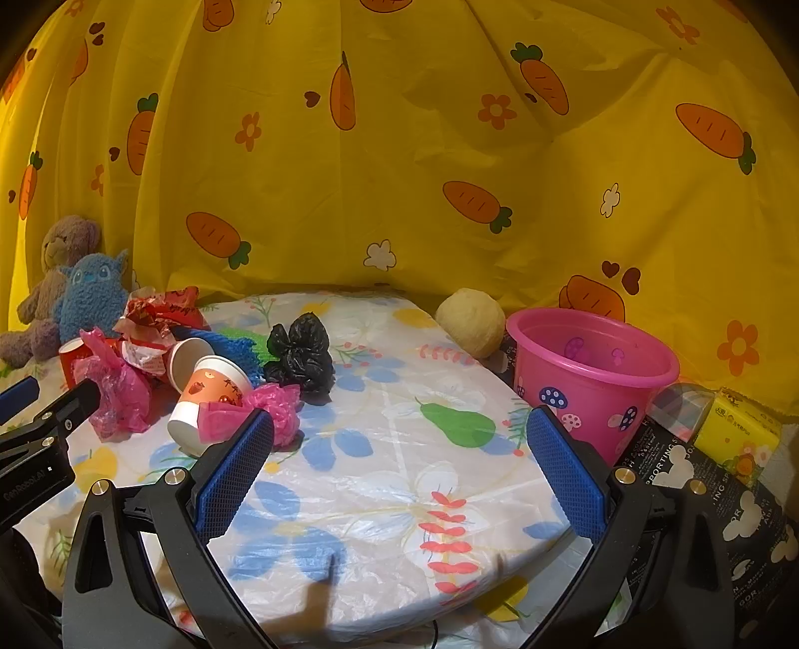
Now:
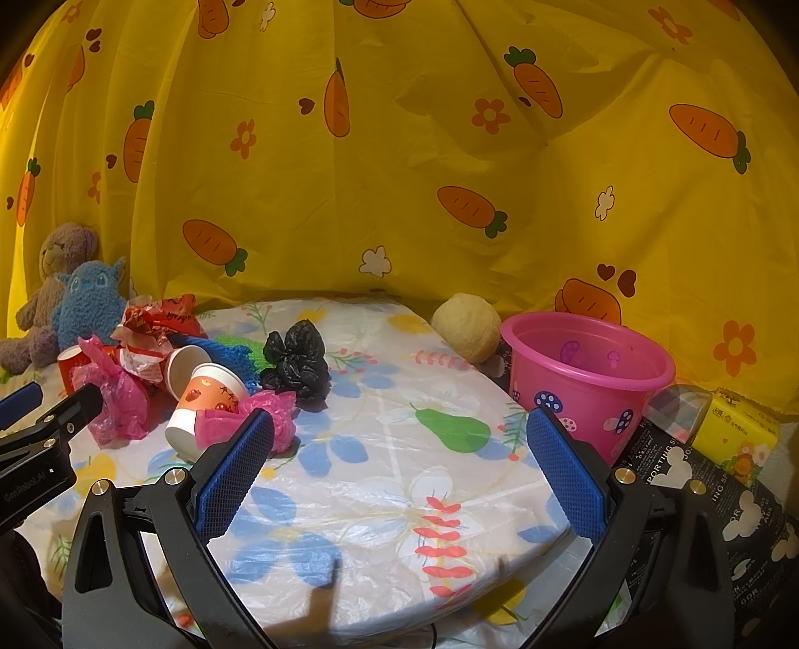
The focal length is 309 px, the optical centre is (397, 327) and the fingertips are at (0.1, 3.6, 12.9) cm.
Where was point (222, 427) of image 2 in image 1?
[226, 420]
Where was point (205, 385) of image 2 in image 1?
[209, 378]
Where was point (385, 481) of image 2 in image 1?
[390, 475]
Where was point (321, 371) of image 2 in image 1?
[325, 365]
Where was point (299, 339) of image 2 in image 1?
[304, 332]
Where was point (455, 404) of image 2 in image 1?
[460, 399]
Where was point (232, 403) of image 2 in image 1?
[236, 396]
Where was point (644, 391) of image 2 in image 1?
[649, 388]
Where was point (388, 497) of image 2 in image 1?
[393, 492]
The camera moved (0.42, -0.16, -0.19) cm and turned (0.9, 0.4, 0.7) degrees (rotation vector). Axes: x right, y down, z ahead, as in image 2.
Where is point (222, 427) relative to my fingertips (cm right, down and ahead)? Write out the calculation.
In image 1: (226, 420)
Lens distortion: too large to triangulate
Depth by eye ~ 21.7 cm
Right of the camera ~ -14.5 cm
Down from the camera ~ 8.3 cm
Offset = (right, down, depth) - fingertips = (-14.5, 8.3, 21.7) - (0.1, 3.6, 12.9) = (-14.6, 4.7, 8.8) cm
Is that point where the fingertips would close? no
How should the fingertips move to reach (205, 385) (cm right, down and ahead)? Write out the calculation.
In image 1: (209, 378)
Lens distortion: too large to triangulate
Depth by eye ~ 24.4 cm
Right of the camera ~ -17.8 cm
Down from the camera ~ 5.4 cm
Offset = (right, down, depth) - fingertips = (-17.8, 5.4, 24.4) - (0.1, 3.6, 12.9) = (-17.9, 1.8, 11.5) cm
Is that point where the fingertips would close? no
